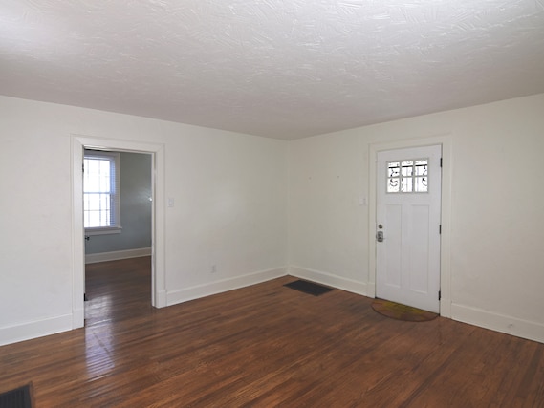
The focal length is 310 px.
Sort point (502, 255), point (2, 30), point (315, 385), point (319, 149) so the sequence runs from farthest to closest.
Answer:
point (319, 149) → point (502, 255) → point (315, 385) → point (2, 30)

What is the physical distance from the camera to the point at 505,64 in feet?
7.57

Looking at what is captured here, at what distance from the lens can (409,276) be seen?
4026 millimetres

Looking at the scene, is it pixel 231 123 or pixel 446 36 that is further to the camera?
pixel 231 123

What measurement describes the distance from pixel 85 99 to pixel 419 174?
3880 millimetres

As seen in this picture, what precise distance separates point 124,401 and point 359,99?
10.7 feet

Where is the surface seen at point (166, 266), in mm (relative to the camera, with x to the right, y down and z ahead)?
(-1396, 824, 4094)

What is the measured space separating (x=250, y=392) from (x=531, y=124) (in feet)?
11.7

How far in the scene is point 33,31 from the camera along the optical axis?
5.89ft

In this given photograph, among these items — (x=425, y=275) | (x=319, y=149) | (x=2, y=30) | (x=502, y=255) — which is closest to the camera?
(x=2, y=30)

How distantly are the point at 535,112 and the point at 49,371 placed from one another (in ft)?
16.5

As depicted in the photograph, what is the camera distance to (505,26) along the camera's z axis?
70.1 inches

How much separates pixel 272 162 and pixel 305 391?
12.1 feet

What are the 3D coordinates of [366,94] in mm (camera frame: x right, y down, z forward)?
(904, -1052, 2978)

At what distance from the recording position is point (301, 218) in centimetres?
542

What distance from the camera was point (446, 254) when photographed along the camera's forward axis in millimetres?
3678

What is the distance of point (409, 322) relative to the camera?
11.6 feet

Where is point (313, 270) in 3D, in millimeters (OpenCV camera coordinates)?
(688, 1122, 5214)

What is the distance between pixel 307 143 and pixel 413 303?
288 centimetres

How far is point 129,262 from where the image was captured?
6816 mm

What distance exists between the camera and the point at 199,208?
14.6ft

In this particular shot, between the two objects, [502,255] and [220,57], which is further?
[502,255]

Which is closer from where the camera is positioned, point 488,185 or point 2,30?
point 2,30
